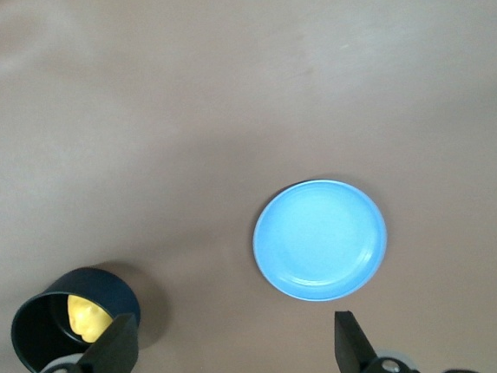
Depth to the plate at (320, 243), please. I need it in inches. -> 20.5 inches
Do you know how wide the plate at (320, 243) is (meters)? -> 0.199 meters
